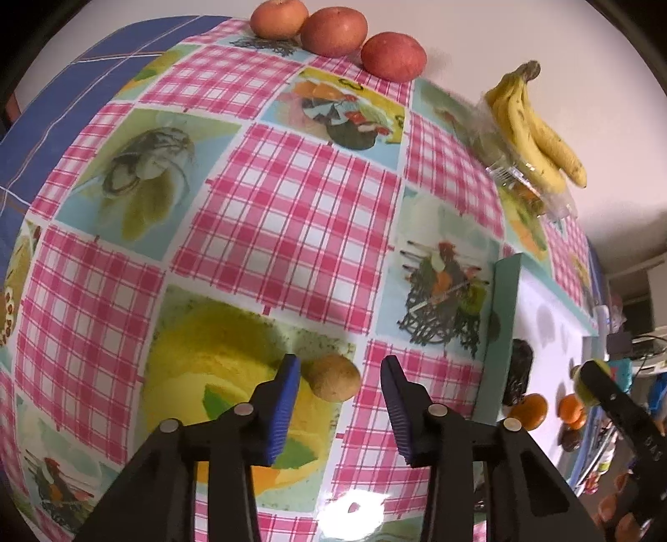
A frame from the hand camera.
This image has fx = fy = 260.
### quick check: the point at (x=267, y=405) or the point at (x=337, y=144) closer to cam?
point at (x=267, y=405)

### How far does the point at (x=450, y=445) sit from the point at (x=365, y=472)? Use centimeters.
10.1

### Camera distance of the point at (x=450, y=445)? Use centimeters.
5.8

